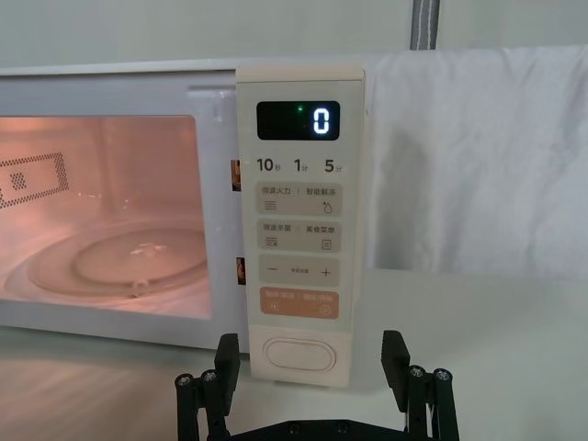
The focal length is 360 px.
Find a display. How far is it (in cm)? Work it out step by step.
Pixel: (299, 121)
Edges: (256, 120), (339, 120)
Apparent span = 339 − 256 = 83 px
Physical span ≈ 5.2 cm
Distance = focal length × physical span / apparent span = 360 × 5.2 / 83 = 22.6 cm
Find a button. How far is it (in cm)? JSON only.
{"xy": [299, 353], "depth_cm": 28.3}
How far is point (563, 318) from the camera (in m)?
0.404
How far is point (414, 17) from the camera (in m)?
0.635
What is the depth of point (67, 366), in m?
0.329
